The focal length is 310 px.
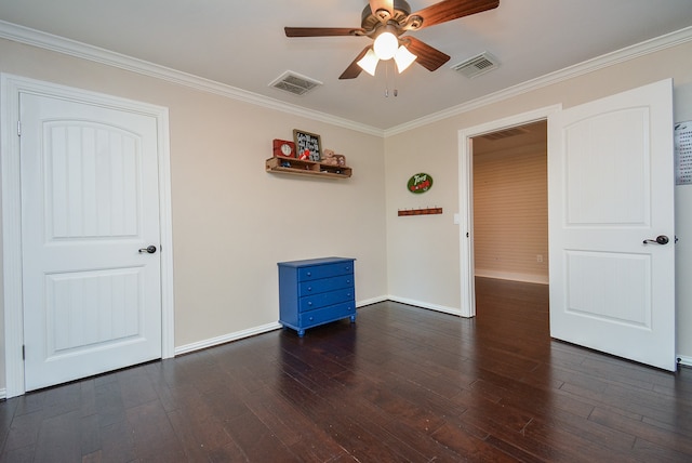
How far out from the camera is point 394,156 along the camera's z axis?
14.7 ft

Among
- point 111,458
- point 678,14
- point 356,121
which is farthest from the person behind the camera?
point 356,121

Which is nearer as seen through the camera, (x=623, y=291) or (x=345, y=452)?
(x=345, y=452)

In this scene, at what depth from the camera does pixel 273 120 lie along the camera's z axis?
341 centimetres

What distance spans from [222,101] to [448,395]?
3209mm

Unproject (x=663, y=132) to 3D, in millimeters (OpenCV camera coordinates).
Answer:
(2348, -732, 2273)

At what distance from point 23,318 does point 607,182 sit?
456 cm

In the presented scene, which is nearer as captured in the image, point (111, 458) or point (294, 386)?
point (111, 458)

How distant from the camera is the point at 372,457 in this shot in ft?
4.90

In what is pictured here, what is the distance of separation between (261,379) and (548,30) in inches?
132

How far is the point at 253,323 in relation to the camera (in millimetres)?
3230

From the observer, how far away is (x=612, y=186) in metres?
2.52

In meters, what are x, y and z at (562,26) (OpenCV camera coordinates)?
(1.56, -1.47, 2.21)

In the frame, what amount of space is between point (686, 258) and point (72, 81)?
4.83 metres

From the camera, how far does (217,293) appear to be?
2990mm

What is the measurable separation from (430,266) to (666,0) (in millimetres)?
2988

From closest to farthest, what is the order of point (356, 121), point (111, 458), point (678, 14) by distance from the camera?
point (111, 458)
point (678, 14)
point (356, 121)

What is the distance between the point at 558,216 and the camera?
288cm

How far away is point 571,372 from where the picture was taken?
228 cm

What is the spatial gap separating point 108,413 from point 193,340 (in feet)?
3.11

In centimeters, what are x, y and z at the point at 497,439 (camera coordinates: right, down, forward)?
(78, 107, 159)

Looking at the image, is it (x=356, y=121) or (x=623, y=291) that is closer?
(x=623, y=291)

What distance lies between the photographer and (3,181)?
82.0 inches
